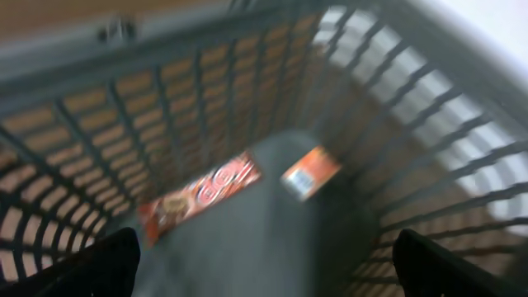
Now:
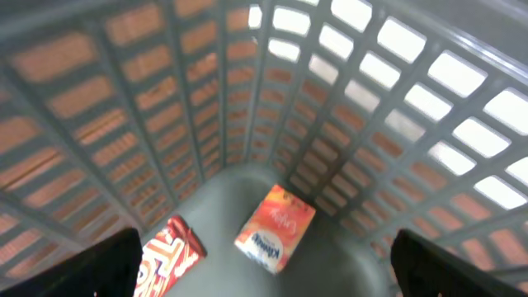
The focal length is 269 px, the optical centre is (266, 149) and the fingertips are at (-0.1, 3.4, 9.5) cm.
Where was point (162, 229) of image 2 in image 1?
[242, 153]
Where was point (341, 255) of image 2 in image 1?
[352, 204]
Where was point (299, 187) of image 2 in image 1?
[333, 151]
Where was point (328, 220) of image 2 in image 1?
[347, 178]
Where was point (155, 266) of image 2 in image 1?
[233, 175]
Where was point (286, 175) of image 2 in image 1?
[326, 141]
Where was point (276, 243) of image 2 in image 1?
[310, 179]
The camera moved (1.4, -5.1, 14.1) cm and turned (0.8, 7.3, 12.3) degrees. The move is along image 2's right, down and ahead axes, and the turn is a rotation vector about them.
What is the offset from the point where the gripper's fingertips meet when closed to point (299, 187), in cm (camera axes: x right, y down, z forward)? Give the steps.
Same point in image 1: (333, 151)
Lens distortion: small
Without the rotation = (333, 151) rotated by (-0.8, -7.3, -12.3) degrees = (297, 144)
Disparity in y = 144 - 187 = -43 px
Pixels from centre = 144 - 149 = -5 px
Depth = (focal length × move down - pixels from centre × move ahead) / disparity = (269 × (-5.1) - (-5) × 14.1) / (-43) = (-1371.9 - (-70.5)) / (-43) = -1301.4 / (-43) = 30.3 cm
Right of the camera = (x - centre x) × depth / focal length = (299 - 266) × 30.3 / 269 = 3.7 cm
Down from the camera = (y - centre y) × depth / focal length = (187 - 149) × 30.3 / 269 = 4.3 cm
From the fingertips = (right, down, depth) - fingertips = (3.7, 4.3, 30.3) - (-0.1, 3.4, 9.5) = (3.8, 0.9, 20.8) cm
Would closing now pinch that exact spot? no
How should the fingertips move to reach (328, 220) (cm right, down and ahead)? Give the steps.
Same point in image 1: (347, 178)
Lens distortion: small
Without the rotation = (347, 178) rotated by (-0.8, -7.3, -12.3) degrees = (316, 167)
Disparity in y = 167 - 220 = -53 px
Pixels from centre = 167 - 149 = 18 px
Depth = (focal length × move down - pixels from centre × move ahead) / disparity = (269 × (-5.1) - 18 × 14.1) / (-53) = (-1371.9 - 253.8) / (-53) = -1625.7 / (-53) = 30.7 cm
Right of the camera = (x - centre x) × depth / focal length = (328 - 266) × 30.7 / 269 = 7.1 cm
Down from the camera = (y - centre y) × depth / focal length = (220 - 149) × 30.7 / 269 = 8.1 cm
From the fingertips = (right, down, depth) - fingertips = (7.1, 8.1, 30.7) - (-0.1, 3.4, 9.5) = (7.2, 4.7, 21.2) cm
Would closing now pinch that exact spot? no
